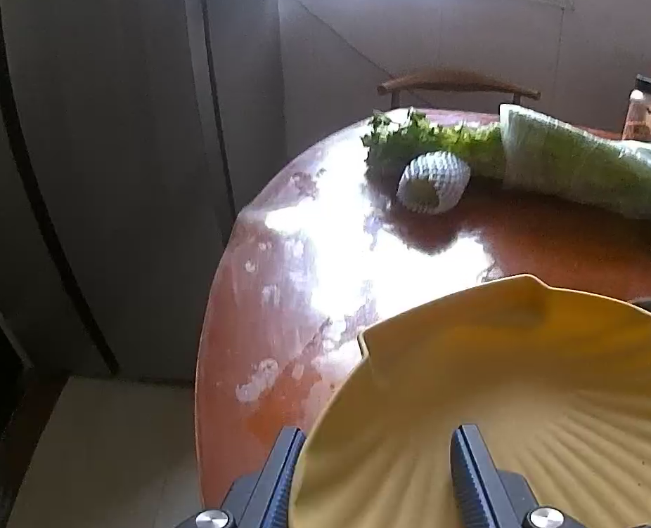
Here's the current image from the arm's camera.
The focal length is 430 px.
estimated depth of the surface at (519, 394) (m): 0.134
camera depth of the surface at (609, 445) (m): 0.112
depth order the surface at (521, 298) vs the surface at (551, 193) - farther: surface at (551, 193)
